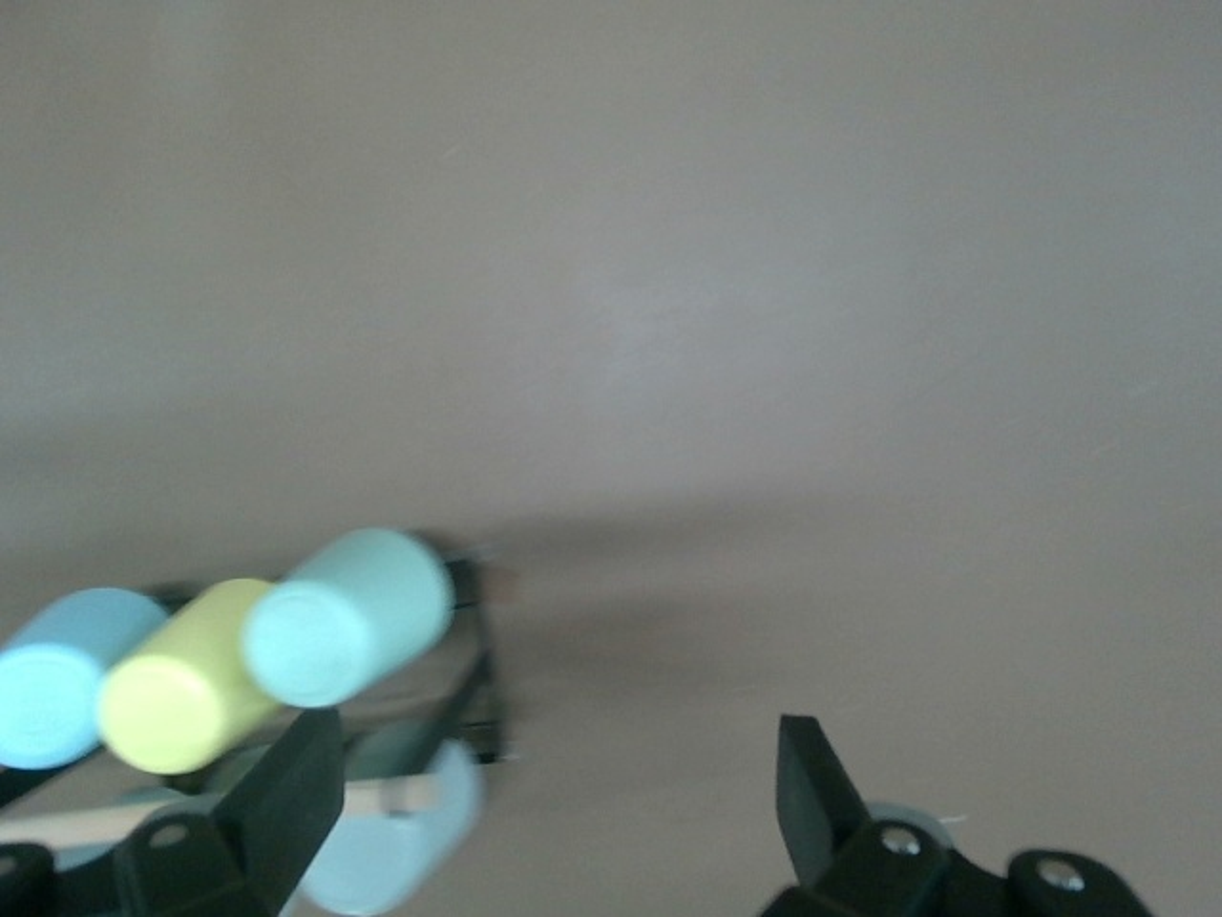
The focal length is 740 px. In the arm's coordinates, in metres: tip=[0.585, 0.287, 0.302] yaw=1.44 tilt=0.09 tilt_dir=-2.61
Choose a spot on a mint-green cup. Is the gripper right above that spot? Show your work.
Mint-green cup: at (348, 618)
Going straight down, the gripper lands at: (621, 533)
Gap right in the picture: about -0.112 m
Gap up in the picture: about -0.014 m
Picture right, in the arm's axes = (cos(yaw), sin(yaw)) = (cos(1.44), sin(1.44)) = (0.130, 0.991)
Picture up, in the arm's axes = (-sin(yaw), cos(yaw)) = (-0.991, 0.130)
Move = gap right * picture right + gap up * picture up = -0.112 * (0.130, 0.991) + (-0.014) * (-0.991, 0.130) = (-0.001, -0.113) m
New position = tip + move = (0.585, 0.287) + (-0.001, -0.113) = (0.584, 0.174) m
Length of the move = sqrt((-0.001)^2 + (-0.113)^2) = 0.113 m
Lined up (within 0.02 m)? 0.113 >= 0.02, so no
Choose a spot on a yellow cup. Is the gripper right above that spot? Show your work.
Yellow cup: at (182, 681)
Going straight down, the gripper lands at: (621, 533)
Gap right in the picture: about -0.184 m
Gap up in the picture: about -0.040 m
Picture right, in the arm's axes = (cos(yaw), sin(yaw)) = (cos(1.44), sin(1.44)) = (0.130, 0.991)
Picture up, in the arm's axes = (-sin(yaw), cos(yaw)) = (-0.991, 0.130)
Move = gap right * picture right + gap up * picture up = -0.184 * (0.130, 0.991) + (-0.040) * (-0.991, 0.130) = (0.016, -0.188) m
New position = tip + move = (0.585, 0.287) + (0.016, -0.188) = (0.601, 0.099) m
Length of the move = sqrt(0.016^2 + (-0.188)^2) = 0.189 m
Lined up (within 0.02 m)? 0.189 >= 0.02, so no
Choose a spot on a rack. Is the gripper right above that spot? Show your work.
Rack: at (482, 675)
Going straight down, the gripper lands at: (621, 533)
Gap right in the picture: about -0.088 m
Gap up in the picture: about -0.086 m
Picture right, in the arm's axes = (cos(yaw), sin(yaw)) = (cos(1.44), sin(1.44)) = (0.130, 0.991)
Picture up, in the arm's axes = (-sin(yaw), cos(yaw)) = (-0.991, 0.130)
Move = gap right * picture right + gap up * picture up = -0.088 * (0.130, 0.991) + (-0.086) * (-0.991, 0.130) = (0.074, -0.098) m
New position = tip + move = (0.585, 0.287) + (0.074, -0.098) = (0.659, 0.189) m
Length of the move = sqrt(0.074^2 + (-0.098)^2) = 0.123 m
Lined up (within 0.02 m)? 0.123 >= 0.02, so no
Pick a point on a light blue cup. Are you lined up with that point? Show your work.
Light blue cup: at (58, 675)
Going straight down, the gripper lands at: (621, 533)
Gap right in the picture: about -0.249 m
Gap up in the picture: about -0.041 m
Picture right, in the arm's axes = (cos(yaw), sin(yaw)) = (cos(1.44), sin(1.44)) = (0.130, 0.991)
Picture up, in the arm's axes = (-sin(yaw), cos(yaw)) = (-0.991, 0.130)
Move = gap right * picture right + gap up * picture up = -0.249 * (0.130, 0.991) + (-0.041) * (-0.991, 0.130) = (0.008, -0.252) m
New position = tip + move = (0.585, 0.287) + (0.008, -0.252) = (0.593, 0.035) m
Length of the move = sqrt(0.008^2 + (-0.252)^2) = 0.252 m
Lined up (within 0.02 m)? 0.252 >= 0.02, so no
